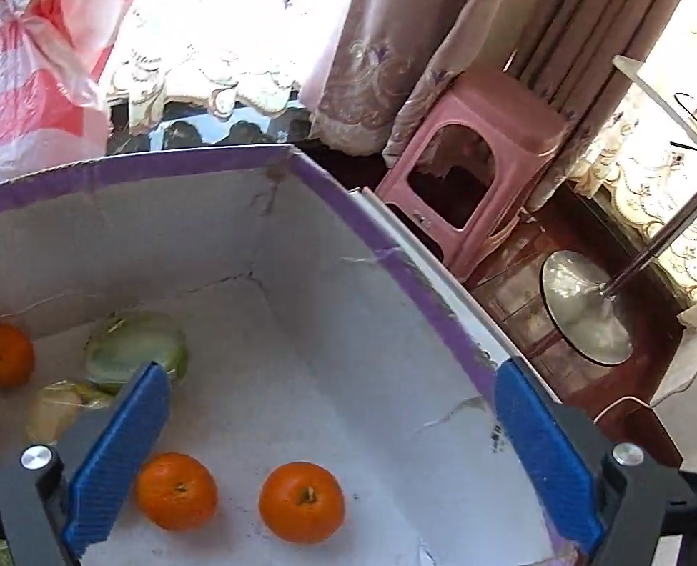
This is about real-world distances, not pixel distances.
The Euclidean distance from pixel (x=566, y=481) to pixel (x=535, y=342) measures 1.259 m.
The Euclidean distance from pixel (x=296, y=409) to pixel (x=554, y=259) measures 1.347 m.
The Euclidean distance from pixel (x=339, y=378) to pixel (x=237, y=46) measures 0.952 m.
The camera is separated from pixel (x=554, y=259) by 1.380 m.
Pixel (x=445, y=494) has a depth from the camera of 0.207 m.
